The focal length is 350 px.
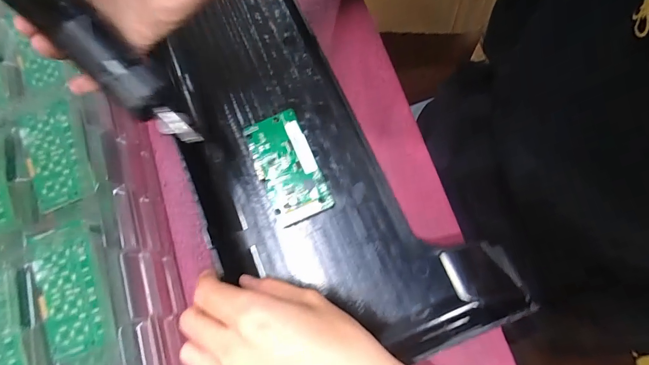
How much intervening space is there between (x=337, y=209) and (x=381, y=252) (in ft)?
0.159

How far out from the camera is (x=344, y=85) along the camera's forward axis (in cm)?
32.1

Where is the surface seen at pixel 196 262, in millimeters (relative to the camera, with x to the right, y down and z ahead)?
(-108, 67, 294)

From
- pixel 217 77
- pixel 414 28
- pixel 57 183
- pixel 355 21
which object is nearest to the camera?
pixel 57 183

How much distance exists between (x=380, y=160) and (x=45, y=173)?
10.88 inches

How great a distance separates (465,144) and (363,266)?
0.812ft

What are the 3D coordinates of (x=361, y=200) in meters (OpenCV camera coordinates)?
(0.030, 0.015, 0.286)

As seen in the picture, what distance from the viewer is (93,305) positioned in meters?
0.255

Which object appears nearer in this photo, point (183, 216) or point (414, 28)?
point (183, 216)

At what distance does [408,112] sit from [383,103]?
0.023 m

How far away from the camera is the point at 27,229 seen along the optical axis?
10.78 inches

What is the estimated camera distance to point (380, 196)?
286mm

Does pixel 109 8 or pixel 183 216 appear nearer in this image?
pixel 109 8

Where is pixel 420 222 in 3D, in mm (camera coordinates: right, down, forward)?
(76, 32, 279)

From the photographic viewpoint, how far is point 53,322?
255mm

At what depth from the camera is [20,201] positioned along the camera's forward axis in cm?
28.4

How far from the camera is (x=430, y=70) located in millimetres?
883

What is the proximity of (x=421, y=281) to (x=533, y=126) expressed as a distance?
245 millimetres

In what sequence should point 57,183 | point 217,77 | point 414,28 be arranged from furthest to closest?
point 414,28, point 217,77, point 57,183

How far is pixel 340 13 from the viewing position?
33.8cm

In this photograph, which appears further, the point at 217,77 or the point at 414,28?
the point at 414,28

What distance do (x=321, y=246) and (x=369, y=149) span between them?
0.091 meters

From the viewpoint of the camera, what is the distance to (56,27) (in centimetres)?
21.6
